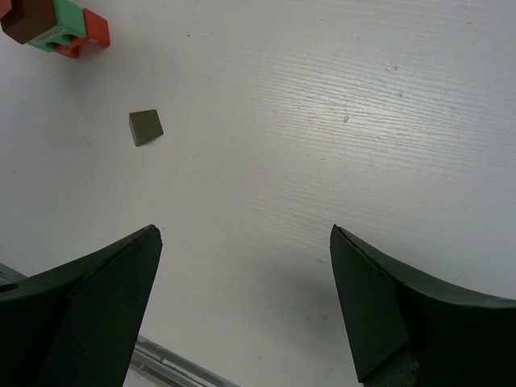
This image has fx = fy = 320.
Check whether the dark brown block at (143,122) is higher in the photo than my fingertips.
Yes.
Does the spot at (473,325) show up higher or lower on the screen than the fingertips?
In the image, the spot at (473,325) appears lower than the fingertips.
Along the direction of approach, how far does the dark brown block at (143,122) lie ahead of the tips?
19.1cm or so.
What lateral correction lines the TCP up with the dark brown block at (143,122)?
Estimate: 11.7cm left.
